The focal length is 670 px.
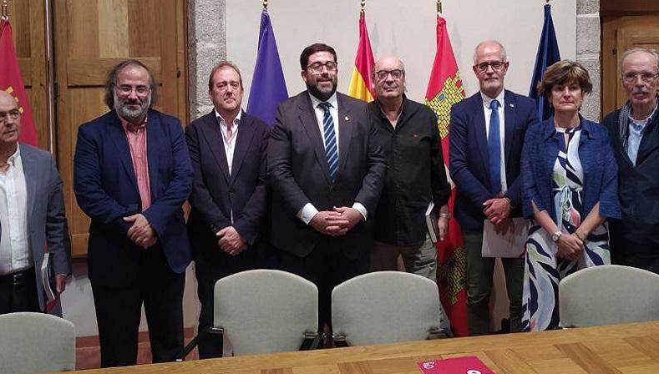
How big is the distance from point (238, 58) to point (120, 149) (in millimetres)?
1468

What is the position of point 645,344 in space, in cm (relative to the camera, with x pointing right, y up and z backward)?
(92, -46, -196)

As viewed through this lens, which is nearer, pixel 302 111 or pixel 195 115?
pixel 302 111

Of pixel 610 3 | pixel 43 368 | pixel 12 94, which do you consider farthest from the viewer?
pixel 610 3

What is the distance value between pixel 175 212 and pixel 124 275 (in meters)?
0.34

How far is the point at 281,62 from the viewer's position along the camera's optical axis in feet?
13.9

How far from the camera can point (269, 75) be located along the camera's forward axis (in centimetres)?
394

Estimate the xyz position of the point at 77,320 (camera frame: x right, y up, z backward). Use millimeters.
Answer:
(-1580, -840, -4182)

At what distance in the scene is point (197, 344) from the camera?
2.54 metres

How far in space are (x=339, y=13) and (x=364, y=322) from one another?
7.98 ft

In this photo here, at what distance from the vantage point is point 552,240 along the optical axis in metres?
3.02

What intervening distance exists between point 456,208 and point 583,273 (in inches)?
43.5

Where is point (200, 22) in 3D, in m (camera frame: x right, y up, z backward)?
(-0.80, 1.01, -4.12)

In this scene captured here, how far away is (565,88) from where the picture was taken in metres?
3.00

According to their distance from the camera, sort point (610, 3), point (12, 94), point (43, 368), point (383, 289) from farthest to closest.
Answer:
1. point (610, 3)
2. point (12, 94)
3. point (383, 289)
4. point (43, 368)

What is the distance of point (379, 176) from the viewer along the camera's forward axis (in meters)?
3.15

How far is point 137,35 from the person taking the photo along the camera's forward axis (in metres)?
4.14

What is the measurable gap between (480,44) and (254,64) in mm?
1430

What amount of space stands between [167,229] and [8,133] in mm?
744

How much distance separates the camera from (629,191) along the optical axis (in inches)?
121

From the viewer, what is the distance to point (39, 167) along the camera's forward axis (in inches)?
109

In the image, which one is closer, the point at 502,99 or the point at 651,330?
the point at 651,330

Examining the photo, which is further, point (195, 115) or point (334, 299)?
point (195, 115)
